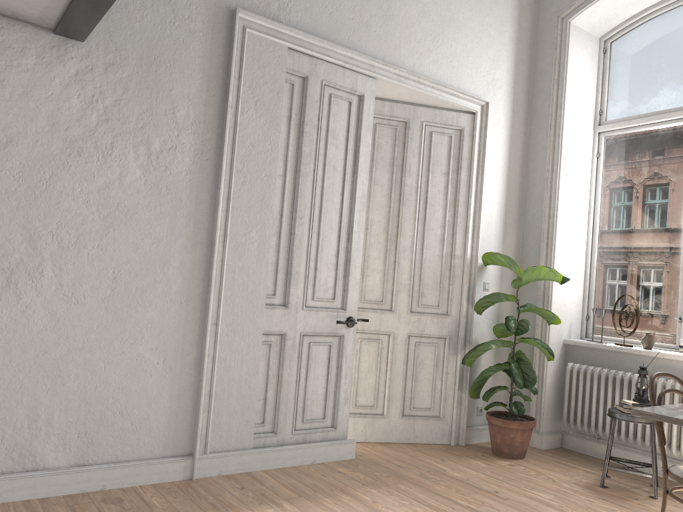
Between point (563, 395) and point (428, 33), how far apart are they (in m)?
3.29

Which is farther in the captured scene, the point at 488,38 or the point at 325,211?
the point at 488,38

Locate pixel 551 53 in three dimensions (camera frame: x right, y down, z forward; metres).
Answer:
(1.90, -1.88, 5.34)

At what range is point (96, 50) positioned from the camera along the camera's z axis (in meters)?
3.27

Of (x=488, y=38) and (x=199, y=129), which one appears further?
(x=488, y=38)

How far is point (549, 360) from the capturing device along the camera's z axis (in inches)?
185

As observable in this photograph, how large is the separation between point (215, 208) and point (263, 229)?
36 cm

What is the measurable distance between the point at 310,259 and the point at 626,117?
321 centimetres

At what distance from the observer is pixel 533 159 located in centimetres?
540

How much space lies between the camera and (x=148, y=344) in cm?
345

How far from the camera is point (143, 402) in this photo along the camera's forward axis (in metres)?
3.44

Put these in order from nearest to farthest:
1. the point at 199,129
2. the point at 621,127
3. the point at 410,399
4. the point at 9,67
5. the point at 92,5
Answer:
the point at 92,5
the point at 9,67
the point at 199,129
the point at 410,399
the point at 621,127

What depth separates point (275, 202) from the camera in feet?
13.0

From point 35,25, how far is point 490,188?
3622 millimetres

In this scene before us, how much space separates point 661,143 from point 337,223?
2.89 metres

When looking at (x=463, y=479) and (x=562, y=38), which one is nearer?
(x=463, y=479)

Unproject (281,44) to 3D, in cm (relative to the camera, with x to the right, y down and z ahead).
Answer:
(-40, -145, 394)

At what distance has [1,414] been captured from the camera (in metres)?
3.02

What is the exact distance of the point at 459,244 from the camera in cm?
500

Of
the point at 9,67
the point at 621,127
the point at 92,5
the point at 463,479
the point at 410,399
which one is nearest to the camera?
the point at 92,5

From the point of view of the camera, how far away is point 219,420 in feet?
12.2

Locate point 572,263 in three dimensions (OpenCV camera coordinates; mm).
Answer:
(2060, 17, 5272)

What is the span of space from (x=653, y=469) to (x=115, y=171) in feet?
12.9
